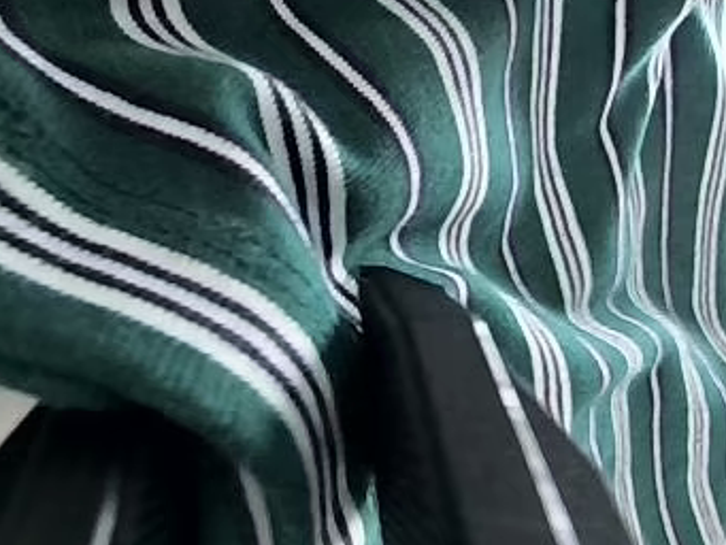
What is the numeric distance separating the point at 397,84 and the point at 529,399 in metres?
0.062

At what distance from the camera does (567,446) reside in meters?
0.064

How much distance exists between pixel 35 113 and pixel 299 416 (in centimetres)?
4.2

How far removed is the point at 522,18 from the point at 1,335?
0.114 metres

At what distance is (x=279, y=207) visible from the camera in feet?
0.243

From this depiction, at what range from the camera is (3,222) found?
6.1 cm

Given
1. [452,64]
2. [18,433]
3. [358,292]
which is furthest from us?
[452,64]

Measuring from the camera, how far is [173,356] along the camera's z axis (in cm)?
6.1

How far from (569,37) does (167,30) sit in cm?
9.6

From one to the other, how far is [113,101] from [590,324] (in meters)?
0.139

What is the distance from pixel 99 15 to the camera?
7.5 cm

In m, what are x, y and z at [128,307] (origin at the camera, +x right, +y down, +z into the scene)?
(-0.023, 0.003, 0.061)

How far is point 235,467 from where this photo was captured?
0.064 m

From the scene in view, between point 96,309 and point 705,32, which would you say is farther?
point 705,32

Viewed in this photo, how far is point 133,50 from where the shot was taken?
0.246ft

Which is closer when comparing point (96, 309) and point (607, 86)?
point (96, 309)

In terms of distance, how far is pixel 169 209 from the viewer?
0.068 metres

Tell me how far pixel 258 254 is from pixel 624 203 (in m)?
0.134

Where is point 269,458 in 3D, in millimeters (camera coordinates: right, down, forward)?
(-9, 19, 65)

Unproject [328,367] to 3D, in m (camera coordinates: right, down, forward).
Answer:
(-0.004, 0.010, 0.070)

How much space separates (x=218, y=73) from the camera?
7.8 centimetres

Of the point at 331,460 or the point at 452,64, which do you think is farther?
the point at 452,64

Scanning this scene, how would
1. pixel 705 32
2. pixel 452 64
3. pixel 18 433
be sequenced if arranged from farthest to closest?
1. pixel 705 32
2. pixel 452 64
3. pixel 18 433
